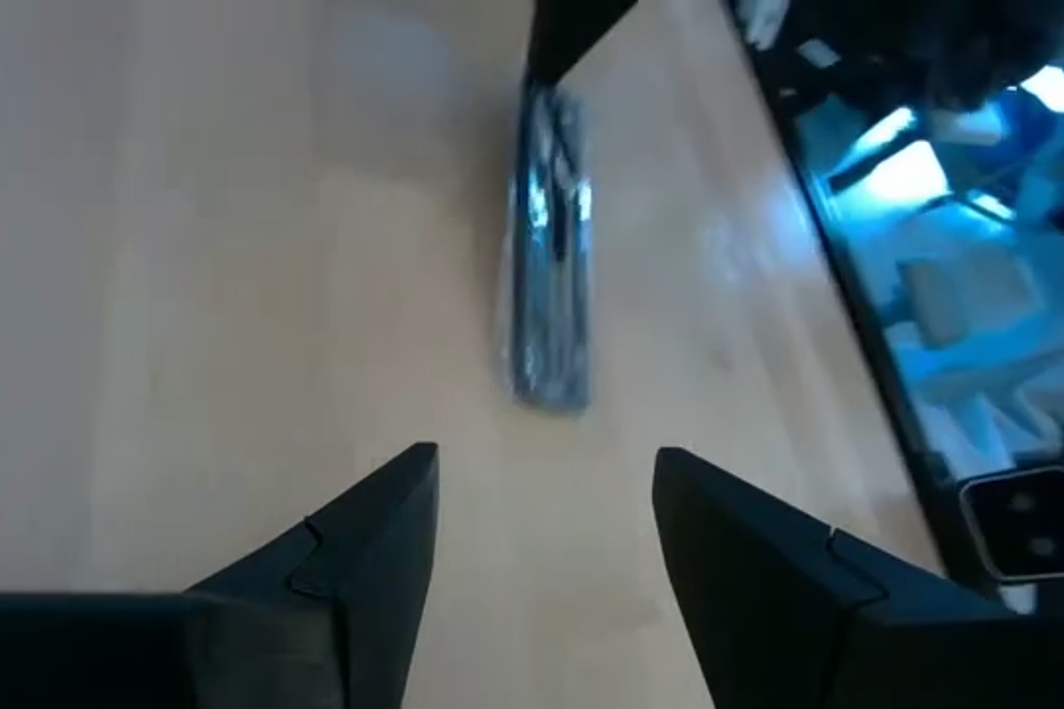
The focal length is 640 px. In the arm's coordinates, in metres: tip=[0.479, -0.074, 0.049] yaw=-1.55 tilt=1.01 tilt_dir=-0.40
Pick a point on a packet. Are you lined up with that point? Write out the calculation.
Packet: at (552, 276)
Going straight down, the gripper lands at: (410, 540)
Gap right in the image ≈ 0.040 m
Gap up in the image ≈ 0.088 m
Image right, in the arm's axes = (cos(yaw), sin(yaw)) = (cos(-1.55), sin(-1.55)) = (0.021, -1.000)
Image up, in the arm's axes = (-sin(yaw), cos(yaw)) = (1.000, 0.021)
Move = gap right · image right + gap up · image up = 0.040 · (0.021, -1.000) + 0.088 · (1.000, 0.021) = (0.089, -0.038) m
New position = tip + move = (0.479, -0.074) + (0.089, -0.038) = (0.568, -0.112) m
Distance to move = √(0.089² + (-0.038)²) = 0.097 m
Lined up (within 0.02 m)? 0.097 ≥ 0.02, so no
